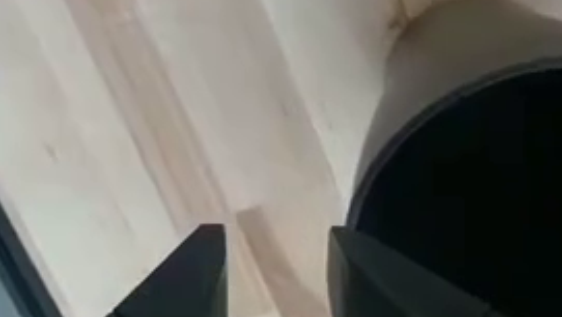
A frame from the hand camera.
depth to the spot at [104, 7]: 251 mm.
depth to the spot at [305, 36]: 244 mm.
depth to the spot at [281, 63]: 249 mm.
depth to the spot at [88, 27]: 255 mm.
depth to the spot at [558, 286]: 171 mm.
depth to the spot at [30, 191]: 286 mm.
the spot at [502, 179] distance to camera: 233 mm.
